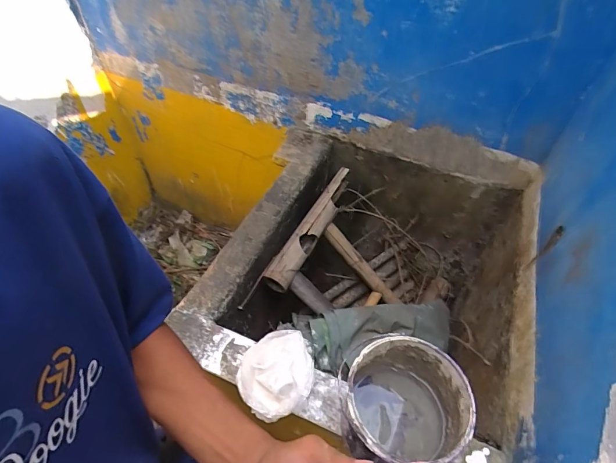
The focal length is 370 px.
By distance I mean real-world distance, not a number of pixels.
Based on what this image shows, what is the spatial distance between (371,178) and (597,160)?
0.724 m

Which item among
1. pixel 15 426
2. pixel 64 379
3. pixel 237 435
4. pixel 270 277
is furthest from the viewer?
pixel 270 277

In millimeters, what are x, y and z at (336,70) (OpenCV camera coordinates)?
(87, -489, 1125)

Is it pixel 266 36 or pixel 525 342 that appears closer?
pixel 525 342

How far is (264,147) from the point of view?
1.485 m

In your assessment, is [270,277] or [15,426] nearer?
[15,426]

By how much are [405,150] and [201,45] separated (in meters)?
0.757

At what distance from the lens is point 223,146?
157.9cm

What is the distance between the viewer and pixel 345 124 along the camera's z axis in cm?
124.7

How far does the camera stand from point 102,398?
31.7cm

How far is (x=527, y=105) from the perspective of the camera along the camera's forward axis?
3.182 ft

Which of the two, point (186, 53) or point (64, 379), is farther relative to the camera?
point (186, 53)

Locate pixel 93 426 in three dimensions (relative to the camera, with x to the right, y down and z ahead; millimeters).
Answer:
(-179, 163, 309)

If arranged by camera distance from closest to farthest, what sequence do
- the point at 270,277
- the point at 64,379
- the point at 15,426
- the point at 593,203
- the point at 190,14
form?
1. the point at 15,426
2. the point at 64,379
3. the point at 593,203
4. the point at 270,277
5. the point at 190,14

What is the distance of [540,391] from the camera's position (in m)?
0.634

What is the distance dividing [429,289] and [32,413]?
151.8 centimetres

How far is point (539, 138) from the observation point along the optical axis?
1.020m

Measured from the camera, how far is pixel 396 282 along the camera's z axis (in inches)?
61.57

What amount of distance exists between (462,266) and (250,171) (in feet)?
3.241

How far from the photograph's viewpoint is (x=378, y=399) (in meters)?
0.699

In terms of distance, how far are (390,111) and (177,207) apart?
131.7 cm

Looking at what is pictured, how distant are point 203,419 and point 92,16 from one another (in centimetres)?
149.3

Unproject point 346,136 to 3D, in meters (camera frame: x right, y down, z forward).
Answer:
(0.131, -0.326, 1.269)
